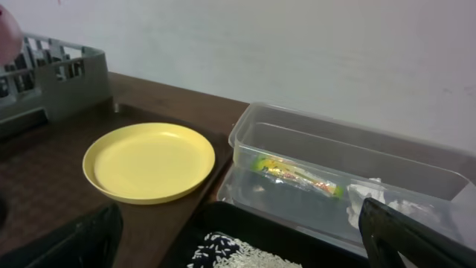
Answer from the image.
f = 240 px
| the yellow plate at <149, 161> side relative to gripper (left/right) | left |
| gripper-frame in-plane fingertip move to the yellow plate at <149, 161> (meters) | left 0.135, then down 0.124 |
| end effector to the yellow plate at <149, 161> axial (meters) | 0.250 |
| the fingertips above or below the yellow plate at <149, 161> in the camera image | below |
